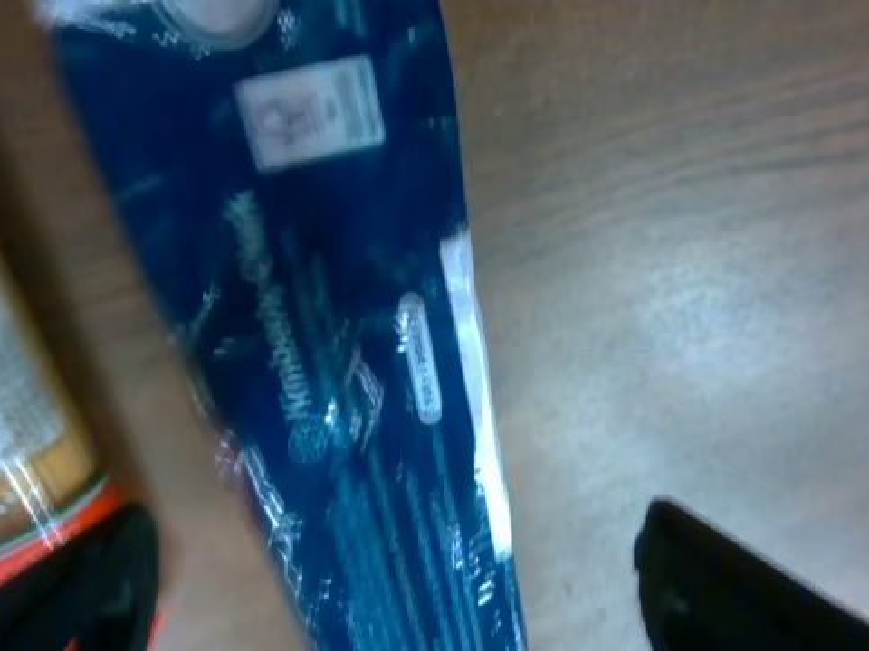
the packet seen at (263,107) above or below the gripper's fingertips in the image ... above
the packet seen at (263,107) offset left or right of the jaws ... left by 2.4cm
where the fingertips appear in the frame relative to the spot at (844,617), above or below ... above
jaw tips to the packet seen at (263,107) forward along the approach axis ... 2.7cm
